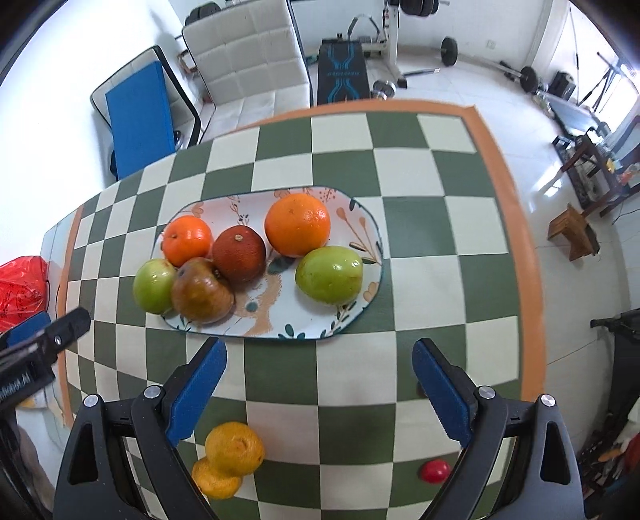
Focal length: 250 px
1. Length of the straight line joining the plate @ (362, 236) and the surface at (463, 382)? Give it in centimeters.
About 18.6 cm.
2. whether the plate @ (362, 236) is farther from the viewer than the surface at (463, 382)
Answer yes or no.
Yes
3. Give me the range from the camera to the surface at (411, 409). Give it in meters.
It's about 0.213 m away.
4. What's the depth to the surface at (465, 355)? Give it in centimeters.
It's 21.7 cm away.
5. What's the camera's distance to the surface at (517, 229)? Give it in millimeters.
236 mm.
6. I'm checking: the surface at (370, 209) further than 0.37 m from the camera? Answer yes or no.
No
